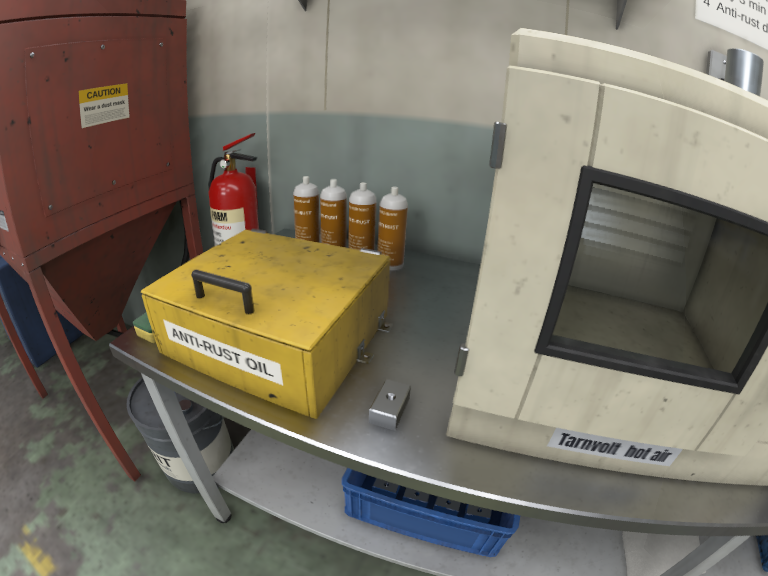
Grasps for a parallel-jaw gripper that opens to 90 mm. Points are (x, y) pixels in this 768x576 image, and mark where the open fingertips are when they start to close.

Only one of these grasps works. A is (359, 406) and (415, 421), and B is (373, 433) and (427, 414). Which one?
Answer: A

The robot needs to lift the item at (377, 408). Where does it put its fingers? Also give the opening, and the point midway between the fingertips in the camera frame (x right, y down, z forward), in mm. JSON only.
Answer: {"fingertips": [[369, 402], [410, 414]], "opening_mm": 63, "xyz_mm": [8, 176, 544]}

